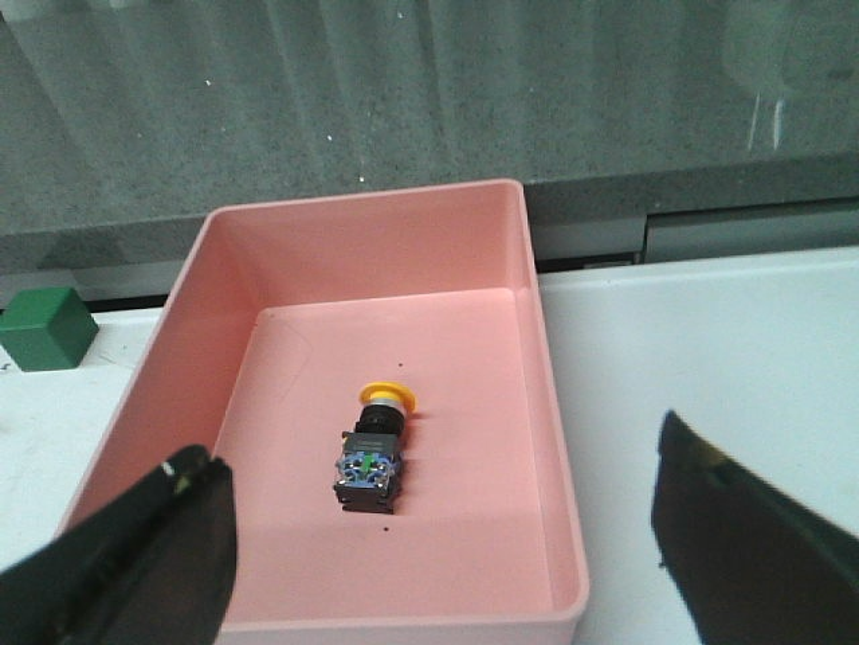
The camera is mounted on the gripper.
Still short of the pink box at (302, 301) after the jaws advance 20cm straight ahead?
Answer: Yes
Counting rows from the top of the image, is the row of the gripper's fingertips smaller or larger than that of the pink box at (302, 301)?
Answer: Larger
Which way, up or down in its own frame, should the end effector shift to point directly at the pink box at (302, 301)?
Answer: Down
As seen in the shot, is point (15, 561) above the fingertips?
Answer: No
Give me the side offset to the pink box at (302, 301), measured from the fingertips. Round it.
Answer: Left 11cm
